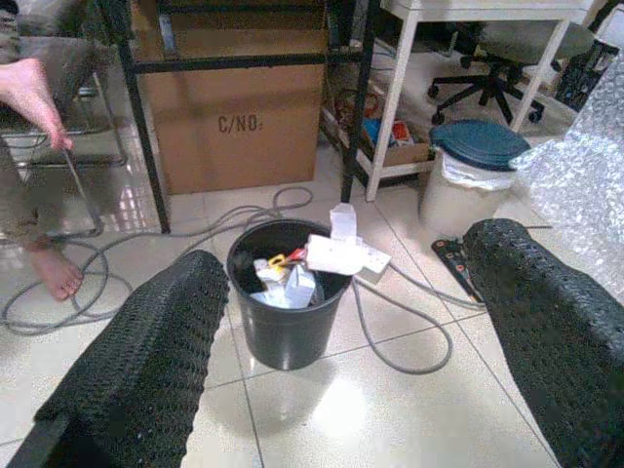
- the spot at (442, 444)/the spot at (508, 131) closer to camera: The spot at (442, 444).
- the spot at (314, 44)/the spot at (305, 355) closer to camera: The spot at (305, 355).
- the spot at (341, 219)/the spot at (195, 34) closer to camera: The spot at (341, 219).
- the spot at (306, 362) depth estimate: 91.5 centimeters.
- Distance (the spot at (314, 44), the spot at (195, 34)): 32.9 centimeters.
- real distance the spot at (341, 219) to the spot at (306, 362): 33.9 centimeters.
